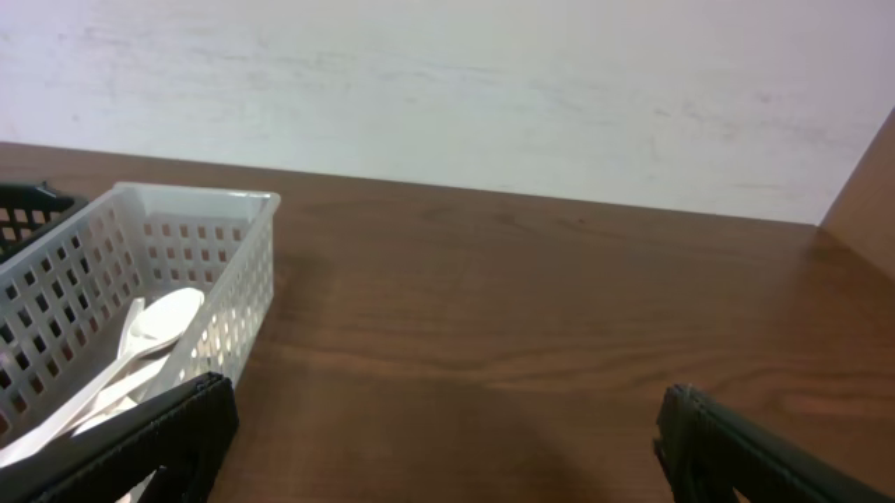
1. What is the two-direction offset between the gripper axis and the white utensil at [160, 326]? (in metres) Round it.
left 0.17 m, down 0.08 m
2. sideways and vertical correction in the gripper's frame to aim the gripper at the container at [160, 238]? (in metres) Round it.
left 0.20 m, down 0.05 m
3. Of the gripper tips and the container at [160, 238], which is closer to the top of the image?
the container at [160, 238]
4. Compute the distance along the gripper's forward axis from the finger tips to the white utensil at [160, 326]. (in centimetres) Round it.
15 cm
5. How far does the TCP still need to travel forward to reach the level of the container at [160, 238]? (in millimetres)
210 mm
